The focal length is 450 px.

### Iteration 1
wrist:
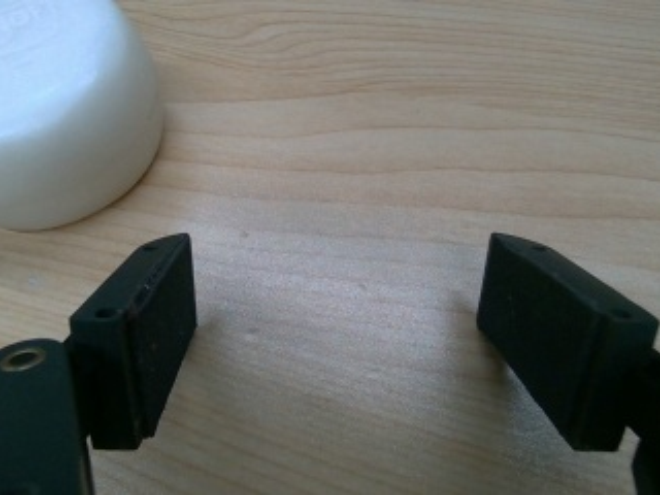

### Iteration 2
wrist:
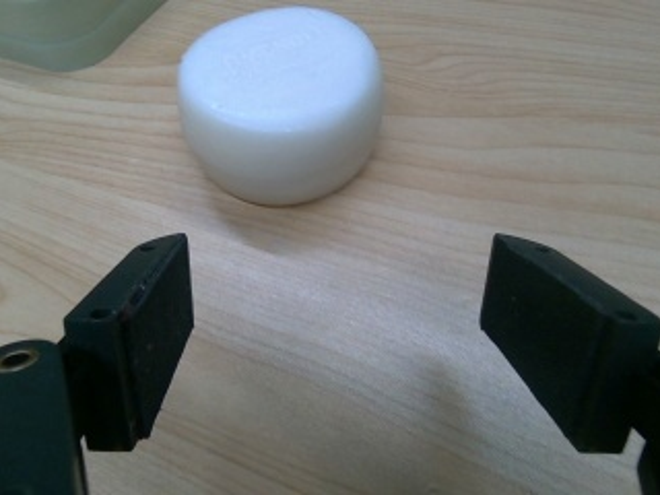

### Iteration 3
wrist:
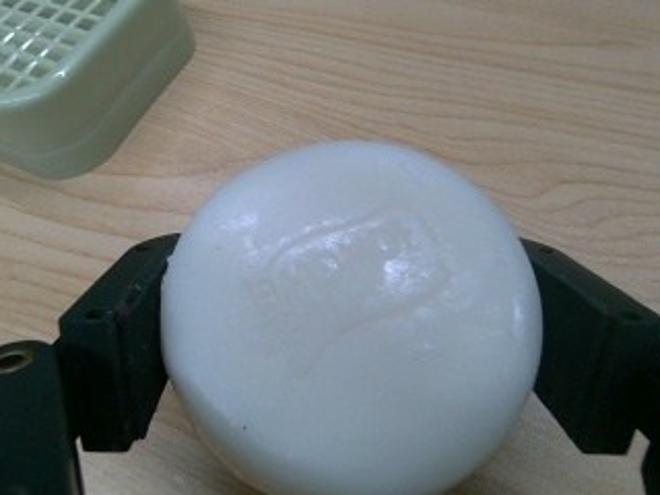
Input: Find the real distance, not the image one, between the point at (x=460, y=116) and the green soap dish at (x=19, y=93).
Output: about 14 centimeters
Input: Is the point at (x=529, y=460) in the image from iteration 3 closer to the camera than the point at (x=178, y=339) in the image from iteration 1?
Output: no
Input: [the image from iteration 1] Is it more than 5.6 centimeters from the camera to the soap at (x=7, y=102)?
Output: yes
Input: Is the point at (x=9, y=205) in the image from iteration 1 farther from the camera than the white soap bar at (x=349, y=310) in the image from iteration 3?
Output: yes
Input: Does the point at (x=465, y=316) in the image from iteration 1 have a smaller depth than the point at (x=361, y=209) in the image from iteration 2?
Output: yes
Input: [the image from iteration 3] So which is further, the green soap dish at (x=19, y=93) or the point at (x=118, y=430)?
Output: the green soap dish at (x=19, y=93)
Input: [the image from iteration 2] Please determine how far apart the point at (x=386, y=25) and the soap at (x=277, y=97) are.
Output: about 11 centimeters
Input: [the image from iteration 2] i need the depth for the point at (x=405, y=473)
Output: about 11 centimeters
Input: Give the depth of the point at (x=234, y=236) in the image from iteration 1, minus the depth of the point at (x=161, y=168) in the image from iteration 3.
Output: -3 centimeters
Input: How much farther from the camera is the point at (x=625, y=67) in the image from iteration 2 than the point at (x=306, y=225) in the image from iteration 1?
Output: 7 centimeters
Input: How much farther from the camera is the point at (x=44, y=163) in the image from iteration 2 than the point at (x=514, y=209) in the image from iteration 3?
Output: 2 centimeters
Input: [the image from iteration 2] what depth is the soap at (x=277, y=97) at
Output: about 13 centimeters
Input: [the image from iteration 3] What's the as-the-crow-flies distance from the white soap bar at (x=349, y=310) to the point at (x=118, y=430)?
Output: about 4 centimeters
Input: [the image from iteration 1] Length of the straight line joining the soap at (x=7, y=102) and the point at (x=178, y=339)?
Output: about 6 centimeters
